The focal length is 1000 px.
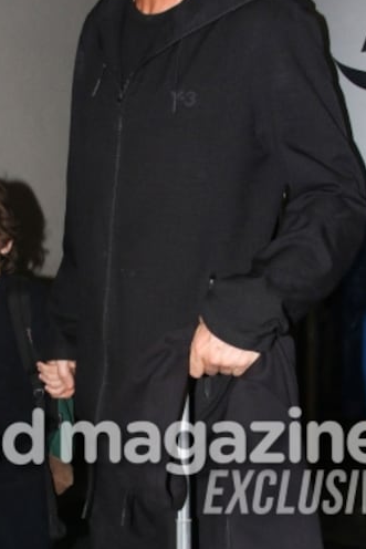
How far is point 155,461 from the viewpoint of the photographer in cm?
160

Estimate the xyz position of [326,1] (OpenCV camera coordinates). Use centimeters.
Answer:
(36, -68, 260)

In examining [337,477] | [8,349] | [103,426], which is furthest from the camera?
[337,477]

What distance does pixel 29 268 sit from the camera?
399 cm

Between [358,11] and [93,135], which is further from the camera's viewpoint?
[358,11]

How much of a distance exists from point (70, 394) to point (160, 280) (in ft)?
1.50

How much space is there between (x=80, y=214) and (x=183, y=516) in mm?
590

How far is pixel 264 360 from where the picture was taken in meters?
1.60

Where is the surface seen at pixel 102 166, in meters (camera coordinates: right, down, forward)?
(-0.14, -0.19, 1.76)

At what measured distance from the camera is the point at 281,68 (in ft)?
5.30

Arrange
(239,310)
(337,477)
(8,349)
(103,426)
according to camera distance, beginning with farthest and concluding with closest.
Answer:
(337,477)
(8,349)
(103,426)
(239,310)

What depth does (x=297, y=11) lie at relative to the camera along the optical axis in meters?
1.65

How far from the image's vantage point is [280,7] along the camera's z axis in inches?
64.8

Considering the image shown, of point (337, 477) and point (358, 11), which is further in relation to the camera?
point (337, 477)

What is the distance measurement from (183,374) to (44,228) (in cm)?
255

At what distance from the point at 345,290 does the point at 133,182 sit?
1.45 m

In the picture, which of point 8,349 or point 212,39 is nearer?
point 212,39

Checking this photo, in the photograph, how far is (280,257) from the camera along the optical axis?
1536 millimetres

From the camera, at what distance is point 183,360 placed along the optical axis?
1.60m

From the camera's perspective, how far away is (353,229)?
5.16 ft

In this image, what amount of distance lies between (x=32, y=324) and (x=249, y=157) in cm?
103

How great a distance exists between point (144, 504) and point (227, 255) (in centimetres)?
46

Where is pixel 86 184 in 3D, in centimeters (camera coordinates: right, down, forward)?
(-17, -16, 181)
